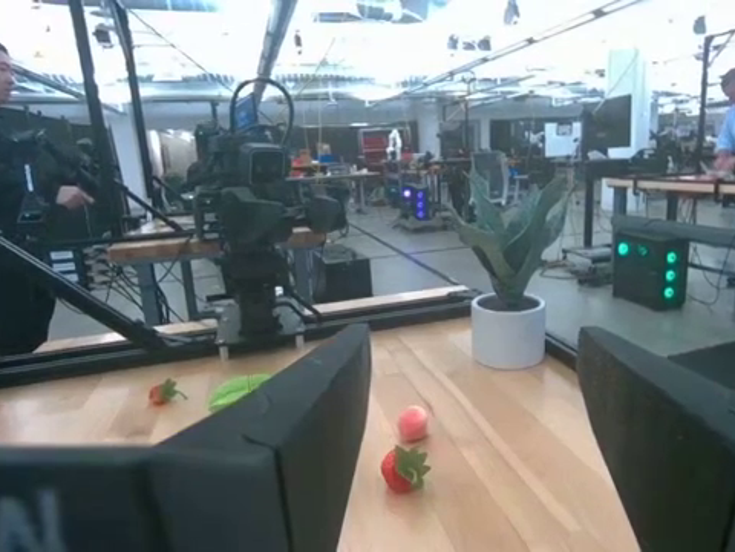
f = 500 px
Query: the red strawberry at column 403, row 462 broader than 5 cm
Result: No
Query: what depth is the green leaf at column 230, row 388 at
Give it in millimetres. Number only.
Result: 532
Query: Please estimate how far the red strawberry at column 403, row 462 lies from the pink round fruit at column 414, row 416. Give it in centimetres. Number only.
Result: 8.1
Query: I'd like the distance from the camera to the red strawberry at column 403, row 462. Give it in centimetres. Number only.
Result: 40.1
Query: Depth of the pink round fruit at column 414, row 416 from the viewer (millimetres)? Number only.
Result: 480
